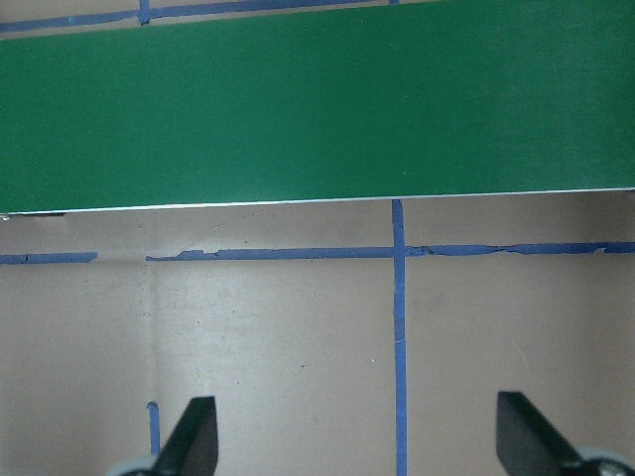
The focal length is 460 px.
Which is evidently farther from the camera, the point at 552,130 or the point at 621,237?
the point at 621,237

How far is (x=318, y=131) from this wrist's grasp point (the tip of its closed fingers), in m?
0.251

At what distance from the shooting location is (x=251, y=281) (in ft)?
1.481

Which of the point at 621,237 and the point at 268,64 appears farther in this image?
the point at 621,237

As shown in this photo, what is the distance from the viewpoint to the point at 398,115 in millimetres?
359

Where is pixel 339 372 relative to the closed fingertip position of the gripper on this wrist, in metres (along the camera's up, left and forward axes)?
(-0.072, -0.008, 0.285)

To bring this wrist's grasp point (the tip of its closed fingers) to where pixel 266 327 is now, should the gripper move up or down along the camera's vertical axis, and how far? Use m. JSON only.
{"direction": "down", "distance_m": 0.030}

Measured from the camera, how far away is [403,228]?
0.433 m

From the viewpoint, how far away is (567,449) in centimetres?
11.0

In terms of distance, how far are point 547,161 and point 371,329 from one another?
211 mm

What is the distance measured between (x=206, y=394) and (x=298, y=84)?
0.309m

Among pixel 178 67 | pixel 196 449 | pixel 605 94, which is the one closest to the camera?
pixel 196 449

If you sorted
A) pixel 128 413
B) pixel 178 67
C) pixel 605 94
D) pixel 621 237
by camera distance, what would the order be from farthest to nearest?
pixel 128 413 → pixel 621 237 → pixel 178 67 → pixel 605 94

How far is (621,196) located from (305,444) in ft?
1.226

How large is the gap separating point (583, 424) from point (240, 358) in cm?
32.7

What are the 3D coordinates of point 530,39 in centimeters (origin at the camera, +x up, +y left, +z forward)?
(15.0, -15.9, 34.7)

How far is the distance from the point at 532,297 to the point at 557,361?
64 mm

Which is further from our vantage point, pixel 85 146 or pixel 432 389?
pixel 432 389

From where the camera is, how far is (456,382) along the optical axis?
433 millimetres

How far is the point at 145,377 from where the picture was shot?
468mm

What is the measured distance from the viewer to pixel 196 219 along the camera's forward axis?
0.455 metres

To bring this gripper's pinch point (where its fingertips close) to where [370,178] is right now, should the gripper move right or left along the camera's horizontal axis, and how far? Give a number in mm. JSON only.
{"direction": "right", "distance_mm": 28}

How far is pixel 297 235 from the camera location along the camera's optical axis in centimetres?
44.4

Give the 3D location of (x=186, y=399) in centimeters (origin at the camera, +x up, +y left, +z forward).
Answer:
(-16.2, 13.4, 46.4)

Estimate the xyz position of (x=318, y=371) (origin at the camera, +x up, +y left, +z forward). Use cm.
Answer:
(-12.9, 0.1, 44.8)

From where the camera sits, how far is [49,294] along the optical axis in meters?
0.476

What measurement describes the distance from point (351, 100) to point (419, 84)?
53mm
